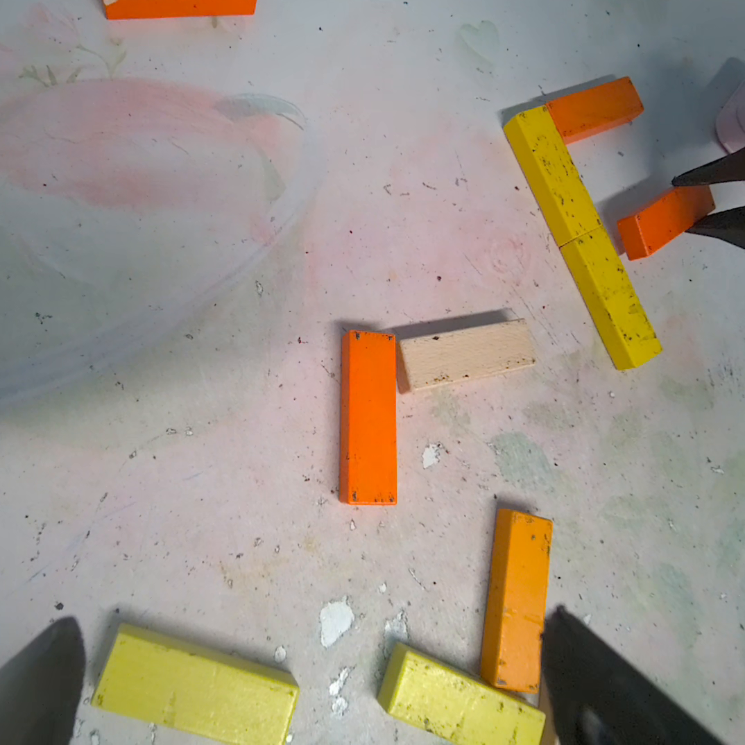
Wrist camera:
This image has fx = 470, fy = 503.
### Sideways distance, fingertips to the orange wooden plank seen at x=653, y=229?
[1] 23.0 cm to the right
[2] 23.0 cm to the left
1

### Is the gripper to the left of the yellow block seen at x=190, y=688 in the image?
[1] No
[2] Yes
1

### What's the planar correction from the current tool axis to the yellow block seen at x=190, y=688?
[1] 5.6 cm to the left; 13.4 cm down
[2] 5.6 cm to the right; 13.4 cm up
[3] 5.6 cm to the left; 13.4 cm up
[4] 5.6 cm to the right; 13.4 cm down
1

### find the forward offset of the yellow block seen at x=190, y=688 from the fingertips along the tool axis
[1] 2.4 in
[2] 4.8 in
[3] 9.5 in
1

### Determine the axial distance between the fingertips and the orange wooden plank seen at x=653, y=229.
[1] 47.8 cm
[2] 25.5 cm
2

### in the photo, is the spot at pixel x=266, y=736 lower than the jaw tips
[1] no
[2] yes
2

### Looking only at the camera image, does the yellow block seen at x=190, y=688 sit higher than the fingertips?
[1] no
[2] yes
1

